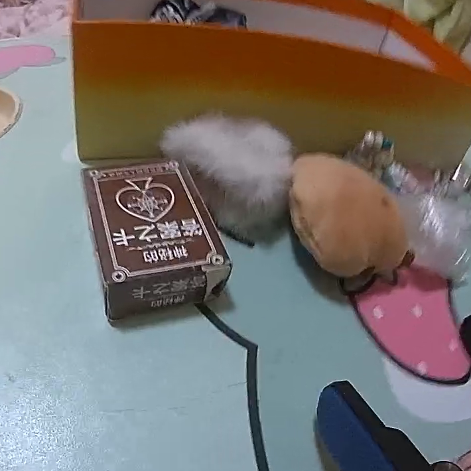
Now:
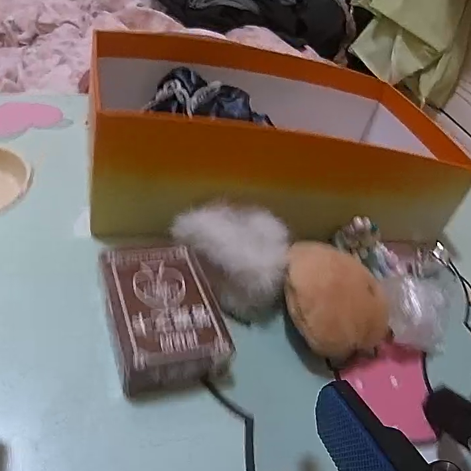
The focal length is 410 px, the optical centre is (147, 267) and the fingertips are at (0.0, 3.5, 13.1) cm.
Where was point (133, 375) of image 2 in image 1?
[113, 291]
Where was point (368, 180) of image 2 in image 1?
[380, 97]
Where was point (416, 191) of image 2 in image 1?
[433, 111]
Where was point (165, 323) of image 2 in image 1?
[150, 237]
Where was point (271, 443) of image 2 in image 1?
[277, 377]
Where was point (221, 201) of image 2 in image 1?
[216, 113]
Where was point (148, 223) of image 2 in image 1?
[139, 145]
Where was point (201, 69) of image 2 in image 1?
out of view
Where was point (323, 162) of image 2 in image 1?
[326, 69]
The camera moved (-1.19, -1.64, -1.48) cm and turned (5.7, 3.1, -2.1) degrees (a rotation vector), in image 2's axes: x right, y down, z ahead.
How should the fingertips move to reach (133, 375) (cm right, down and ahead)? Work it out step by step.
Match in image 1: (113, 291)
Lens distortion: small
With the camera's turn undone = (113, 291) rotated by (-5.7, -3.1, 2.1) degrees = (88, 331)
Shift in x = 88 - 133 = -45 px
Pixels from centre = 88 - 147 = -59 px
Depth = (focal length * move right - pixels from centre * move ahead) / shift = (410 * (-1.19) - (-59) * (-1.48)) / (-45) = (-487.9 - 87.32) / (-45) = -575.22 / (-45) = 12.8 cm
Right of the camera = (x - centre x) * depth / focal length = (133 - 147) * 12.8 / 410 = -0.4 cm
Down from the camera = (y - centre y) * depth / focal length = (375 - 267) * 12.8 / 410 = 3.4 cm
From the fingertips = (right, down, depth) - fingertips = (-0.4, 3.4, 12.8) - (0.0, 3.5, 13.1) = (-0.4, -0.1, -0.3) cm
Between the fingers? yes
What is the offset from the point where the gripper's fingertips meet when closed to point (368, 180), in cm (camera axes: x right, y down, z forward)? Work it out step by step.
Match in image 1: (380, 97)
Lens distortion: too large to triangulate
Depth by eye ~ 18.5 cm
Right of the camera ~ 11.4 cm
Down from the camera ~ -4.5 cm
From the fingertips = (right, down, depth) - fingertips = (11.4, -4.5, 18.5) - (0.0, 3.5, 13.1) = (11.4, -8.0, 5.4) cm
Between the fingers? no
